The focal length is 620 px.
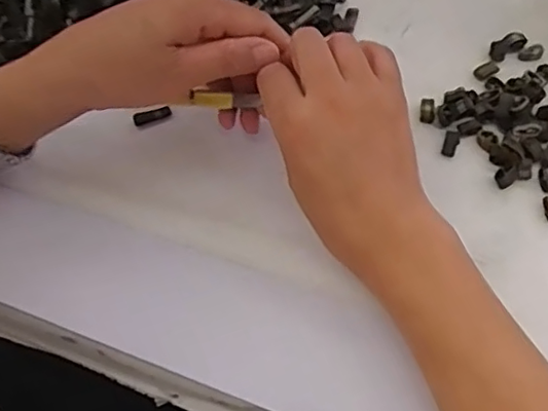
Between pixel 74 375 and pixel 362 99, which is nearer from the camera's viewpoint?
pixel 362 99

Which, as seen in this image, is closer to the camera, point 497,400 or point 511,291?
point 497,400

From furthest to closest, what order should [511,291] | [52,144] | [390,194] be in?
1. [52,144]
2. [511,291]
3. [390,194]

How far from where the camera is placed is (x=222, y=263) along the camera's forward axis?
1.350 ft

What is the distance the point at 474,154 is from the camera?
44.5cm

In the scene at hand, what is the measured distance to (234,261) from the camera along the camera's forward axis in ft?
1.35

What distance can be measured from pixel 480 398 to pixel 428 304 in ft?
0.18

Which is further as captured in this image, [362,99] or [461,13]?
[461,13]

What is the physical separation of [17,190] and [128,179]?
77 mm

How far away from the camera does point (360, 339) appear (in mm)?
380

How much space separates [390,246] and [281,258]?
8.7 centimetres

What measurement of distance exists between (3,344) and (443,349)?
0.37m

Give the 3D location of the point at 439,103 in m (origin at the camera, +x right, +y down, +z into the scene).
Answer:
(0.125, -0.077, 0.463)

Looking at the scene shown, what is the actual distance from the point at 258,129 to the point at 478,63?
0.600 feet

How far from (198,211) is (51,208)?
0.11 m

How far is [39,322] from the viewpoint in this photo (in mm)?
416

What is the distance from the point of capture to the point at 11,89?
382mm

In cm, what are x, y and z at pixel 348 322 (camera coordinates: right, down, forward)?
(4.6, 7.3, 38.5)

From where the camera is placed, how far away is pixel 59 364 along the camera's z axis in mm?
542

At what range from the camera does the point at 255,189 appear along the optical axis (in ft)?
1.42

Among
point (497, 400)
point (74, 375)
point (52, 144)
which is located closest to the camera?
point (497, 400)

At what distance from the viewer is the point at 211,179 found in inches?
17.53

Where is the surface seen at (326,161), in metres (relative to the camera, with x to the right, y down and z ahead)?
(0.030, -0.025, 0.350)
